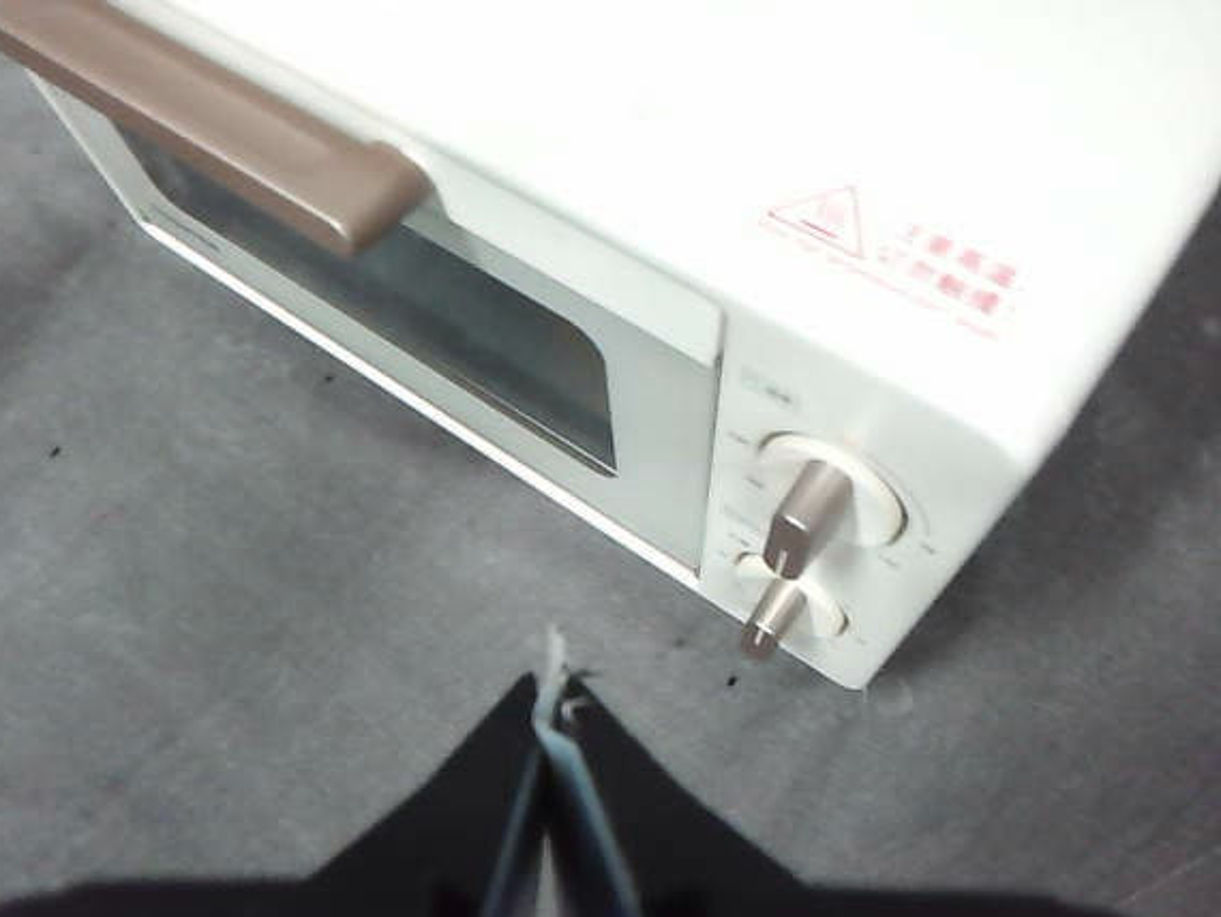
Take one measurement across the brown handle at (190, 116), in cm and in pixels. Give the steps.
True span ≈ 2.3 cm
Opposite edges: (171, 151), (219, 67)
Span in pixels = √((219 − 171)² + (151 − 67)²) = 97 px
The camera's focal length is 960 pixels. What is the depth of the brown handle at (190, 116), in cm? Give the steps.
Depth = focal length × true span ÷ span in pixels = 960 × 2.3 ÷ 97 = 22.8 cm
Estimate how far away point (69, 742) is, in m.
0.365
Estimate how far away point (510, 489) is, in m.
0.394
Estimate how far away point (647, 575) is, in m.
0.374
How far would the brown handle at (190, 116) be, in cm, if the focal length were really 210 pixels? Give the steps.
Depth = focal length × true span ÷ span in pixels = 210 × 2.3 ÷ 97 = 5.0 cm
